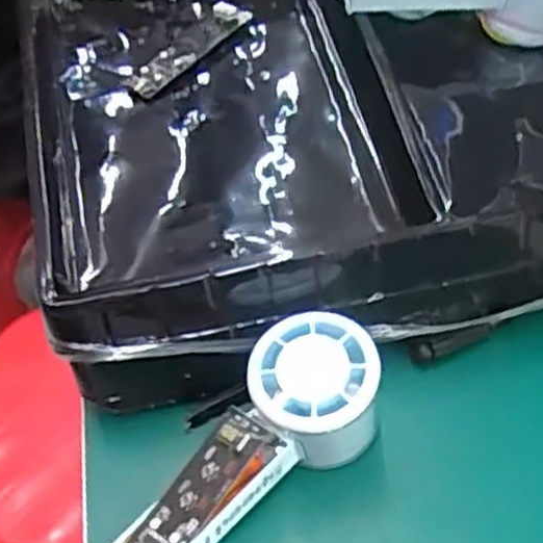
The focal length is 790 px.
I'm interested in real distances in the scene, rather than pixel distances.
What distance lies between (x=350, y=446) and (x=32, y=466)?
0.446m

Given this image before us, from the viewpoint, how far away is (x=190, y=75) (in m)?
0.485

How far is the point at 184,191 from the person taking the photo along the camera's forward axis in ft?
1.395

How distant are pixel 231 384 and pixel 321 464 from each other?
0.201 ft

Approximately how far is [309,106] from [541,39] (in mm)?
160

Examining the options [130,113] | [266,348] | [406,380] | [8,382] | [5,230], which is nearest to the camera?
[266,348]

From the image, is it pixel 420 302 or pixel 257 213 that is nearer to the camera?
pixel 420 302

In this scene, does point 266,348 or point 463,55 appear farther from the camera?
point 463,55

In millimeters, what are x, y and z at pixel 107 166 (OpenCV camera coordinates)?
(-85, -53, 434)

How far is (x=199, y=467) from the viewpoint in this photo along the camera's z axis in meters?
0.334

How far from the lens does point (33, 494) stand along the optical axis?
703 mm

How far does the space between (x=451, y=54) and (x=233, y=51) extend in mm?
136

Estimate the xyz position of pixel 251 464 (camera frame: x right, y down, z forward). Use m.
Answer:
(-0.009, 0.083, 0.335)

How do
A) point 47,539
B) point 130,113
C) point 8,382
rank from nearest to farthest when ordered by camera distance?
1. point 130,113
2. point 47,539
3. point 8,382

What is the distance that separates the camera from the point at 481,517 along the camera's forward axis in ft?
1.233

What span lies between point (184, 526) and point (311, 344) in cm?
9.5

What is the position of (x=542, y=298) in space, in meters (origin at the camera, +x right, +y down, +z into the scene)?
(0.142, 0.014, 0.406)

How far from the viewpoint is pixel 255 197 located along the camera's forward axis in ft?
1.411

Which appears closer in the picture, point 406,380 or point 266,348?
point 266,348

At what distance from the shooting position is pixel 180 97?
18.85 inches

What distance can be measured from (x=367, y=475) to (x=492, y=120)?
213mm

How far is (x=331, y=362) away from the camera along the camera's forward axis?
342 millimetres

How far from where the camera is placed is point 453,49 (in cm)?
51.0
